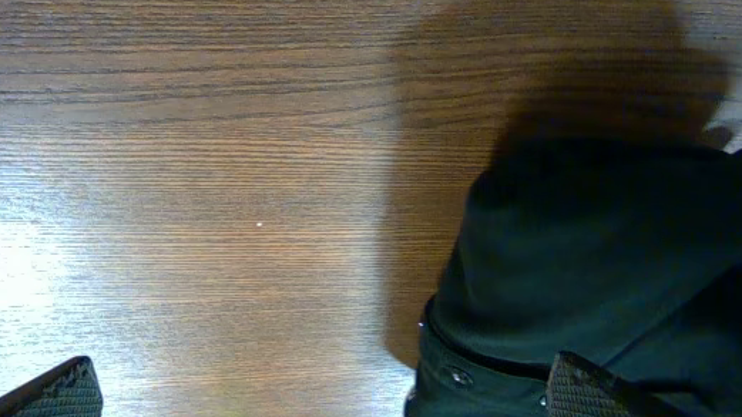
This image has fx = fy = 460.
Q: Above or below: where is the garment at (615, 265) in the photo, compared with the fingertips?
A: Above
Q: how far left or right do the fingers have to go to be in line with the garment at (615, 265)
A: 10.6 centimetres right
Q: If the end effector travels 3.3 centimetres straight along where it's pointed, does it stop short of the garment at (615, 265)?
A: Yes
